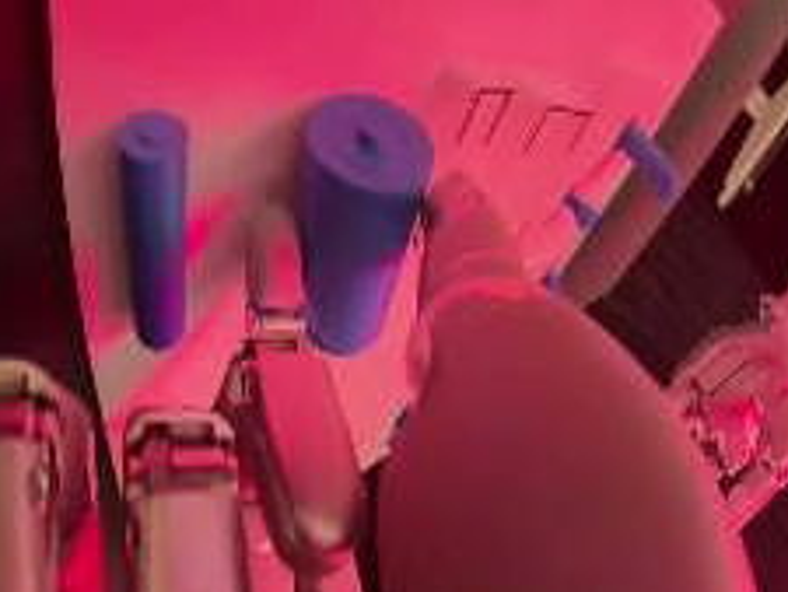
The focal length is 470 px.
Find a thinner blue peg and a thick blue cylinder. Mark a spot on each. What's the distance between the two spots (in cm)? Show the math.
Thinner blue peg: pixel (155, 218), depth ≈ 9.1 cm
Thick blue cylinder: pixel (358, 211), depth ≈ 10.9 cm
Difference across the image ≈ 4.3 cm
Depth difference = 10.9 − 9.1 = 1.8 cm
Total distance = √(difference across the image² + depth difference²) = √(4.3² + 1.8²) = 4.7 cm
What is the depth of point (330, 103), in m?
0.113
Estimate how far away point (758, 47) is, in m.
0.355
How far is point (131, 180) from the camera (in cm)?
8.4
